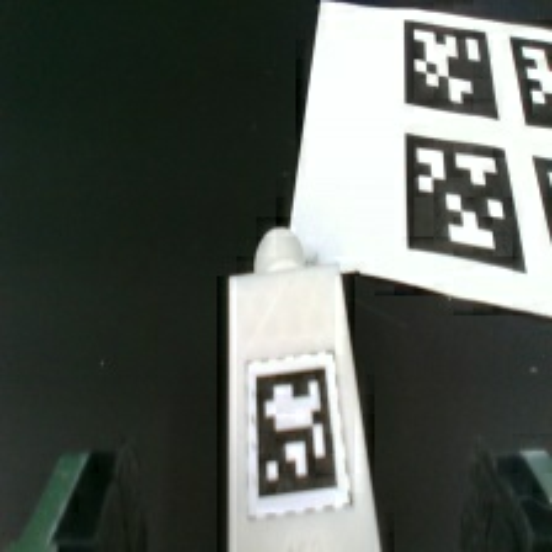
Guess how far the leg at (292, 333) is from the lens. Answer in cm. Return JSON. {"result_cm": 11}
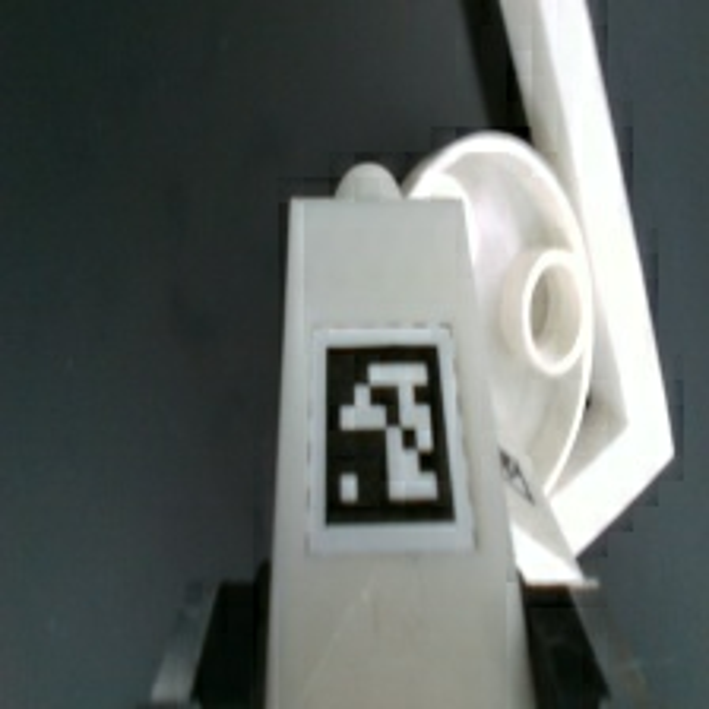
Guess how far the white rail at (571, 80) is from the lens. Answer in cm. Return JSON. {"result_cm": 22}
